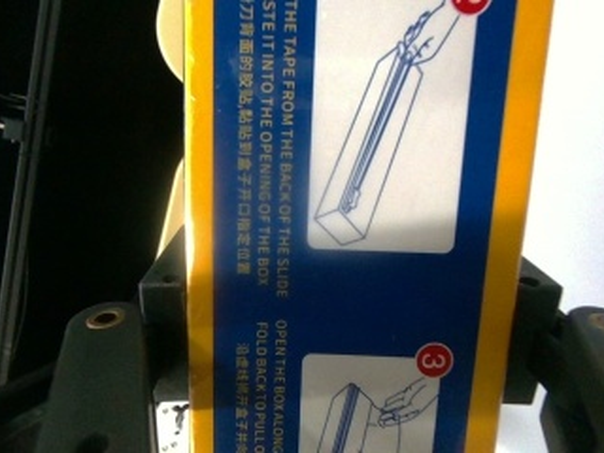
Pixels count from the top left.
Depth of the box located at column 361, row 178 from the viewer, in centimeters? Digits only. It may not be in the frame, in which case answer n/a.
6.8

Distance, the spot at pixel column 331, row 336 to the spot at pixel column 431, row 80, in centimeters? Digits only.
4.6

